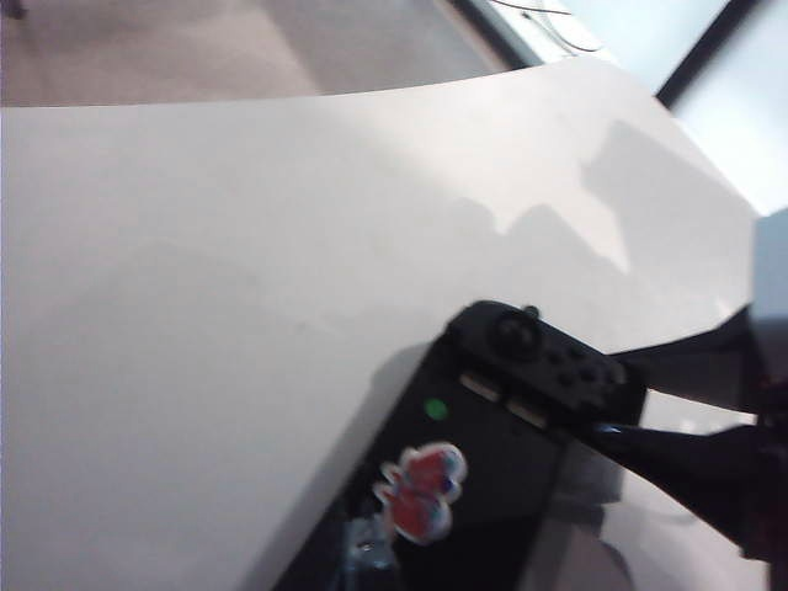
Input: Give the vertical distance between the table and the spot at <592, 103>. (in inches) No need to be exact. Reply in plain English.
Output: It's 0 in up.
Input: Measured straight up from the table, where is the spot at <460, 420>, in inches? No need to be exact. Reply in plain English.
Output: Its height is 1 in.
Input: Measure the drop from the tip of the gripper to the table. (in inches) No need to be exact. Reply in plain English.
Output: The tips are 6 in up.
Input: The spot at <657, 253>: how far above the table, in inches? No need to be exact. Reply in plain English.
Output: Its height is 0 in.
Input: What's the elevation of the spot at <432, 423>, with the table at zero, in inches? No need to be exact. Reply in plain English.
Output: Its height is 1 in.
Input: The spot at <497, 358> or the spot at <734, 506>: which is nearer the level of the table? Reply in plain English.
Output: It's the spot at <497, 358>.
